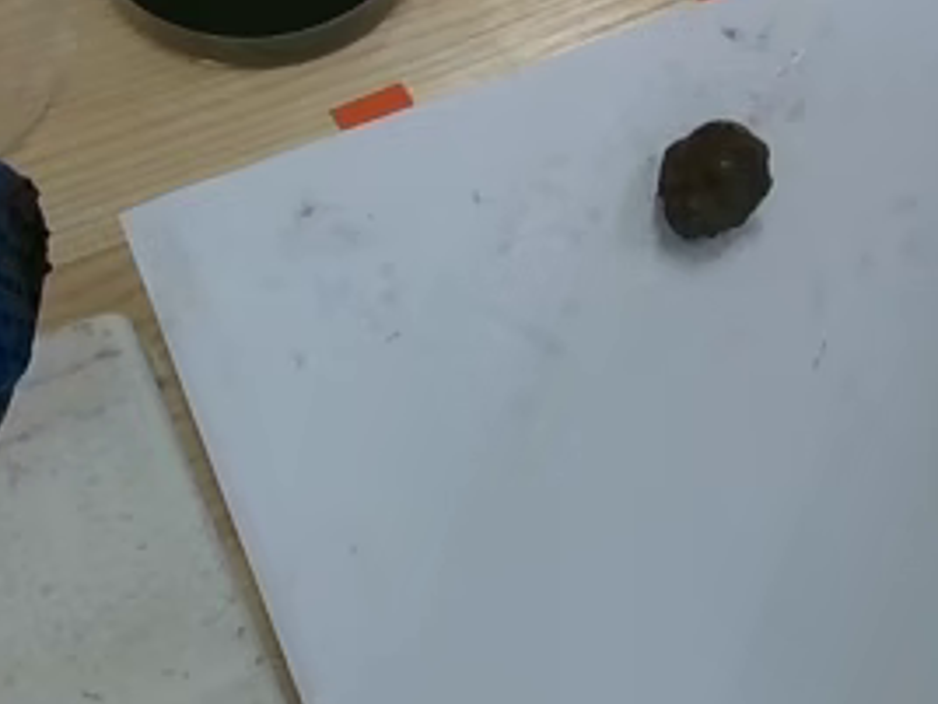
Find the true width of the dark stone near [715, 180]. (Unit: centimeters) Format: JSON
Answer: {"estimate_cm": 2.9}
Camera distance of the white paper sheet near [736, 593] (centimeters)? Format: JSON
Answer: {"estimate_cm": 29.1}
